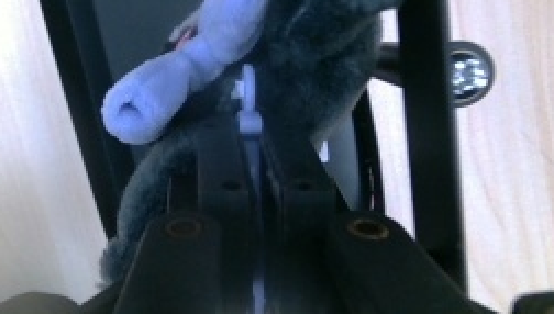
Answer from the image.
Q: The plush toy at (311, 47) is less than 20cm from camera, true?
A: yep
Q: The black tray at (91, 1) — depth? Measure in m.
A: around 0.255m
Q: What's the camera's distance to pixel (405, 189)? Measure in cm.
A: around 29.0cm
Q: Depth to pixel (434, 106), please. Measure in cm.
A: around 8.5cm
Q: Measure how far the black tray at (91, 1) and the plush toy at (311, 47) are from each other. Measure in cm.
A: around 20.5cm
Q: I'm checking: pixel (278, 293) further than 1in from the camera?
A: yep
